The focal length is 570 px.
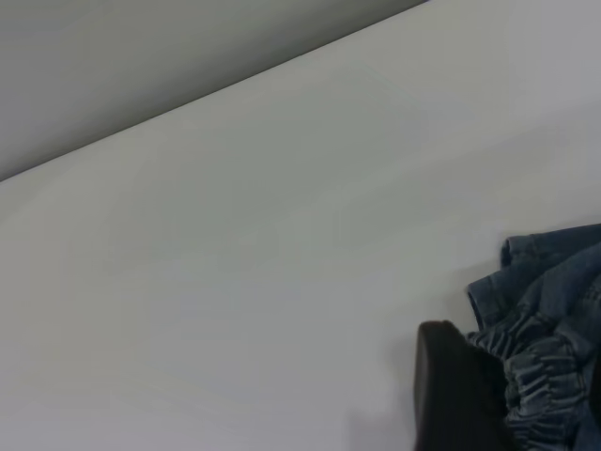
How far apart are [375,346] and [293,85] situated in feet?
0.779

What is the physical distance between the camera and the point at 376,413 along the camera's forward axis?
0.397 metres

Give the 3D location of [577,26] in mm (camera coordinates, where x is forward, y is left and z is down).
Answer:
(450, -209, -159)

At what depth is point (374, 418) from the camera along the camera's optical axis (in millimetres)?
396

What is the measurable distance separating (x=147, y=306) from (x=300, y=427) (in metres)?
0.158

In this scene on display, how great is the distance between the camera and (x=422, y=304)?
412 mm

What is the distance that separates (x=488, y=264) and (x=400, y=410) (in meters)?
0.119

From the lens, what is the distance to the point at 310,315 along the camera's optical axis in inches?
16.95

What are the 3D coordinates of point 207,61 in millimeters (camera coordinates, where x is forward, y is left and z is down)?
(533, 93, -157)

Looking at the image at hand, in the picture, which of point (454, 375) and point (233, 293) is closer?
point (454, 375)

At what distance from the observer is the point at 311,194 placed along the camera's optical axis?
1.520ft

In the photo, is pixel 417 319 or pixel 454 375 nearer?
pixel 454 375

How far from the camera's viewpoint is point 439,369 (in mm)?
104

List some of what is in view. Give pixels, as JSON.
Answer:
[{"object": "bunched waistband", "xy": [545, 377]}]

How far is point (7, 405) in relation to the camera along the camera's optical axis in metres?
0.465

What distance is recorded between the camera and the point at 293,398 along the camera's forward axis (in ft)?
1.361

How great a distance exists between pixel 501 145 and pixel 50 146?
420 millimetres
